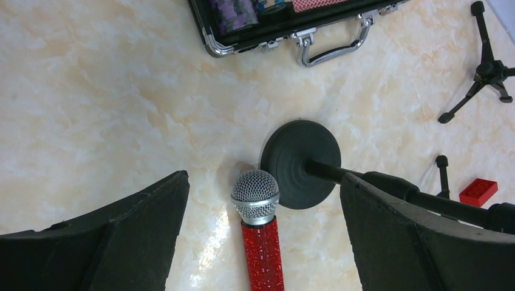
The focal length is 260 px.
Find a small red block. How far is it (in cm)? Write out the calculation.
Pixel: (480, 191)
Edges: (471, 183), (486, 200)
Span in pixels = sqrt((486 - 471)^2 + (200 - 183)^2) = 23 px
True span: about 3.9 cm
Distance = focal length * true span / span in pixels = 260 * 3.9 / 23 = 44.1 cm
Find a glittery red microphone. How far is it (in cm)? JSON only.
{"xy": [254, 195], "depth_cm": 25.4}
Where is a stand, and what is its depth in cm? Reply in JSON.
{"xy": [492, 72], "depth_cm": 43.1}
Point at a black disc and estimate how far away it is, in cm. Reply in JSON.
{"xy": [301, 142], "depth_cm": 30.6}
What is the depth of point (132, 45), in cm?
23.8
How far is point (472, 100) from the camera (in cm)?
47.8
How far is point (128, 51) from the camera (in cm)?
23.7
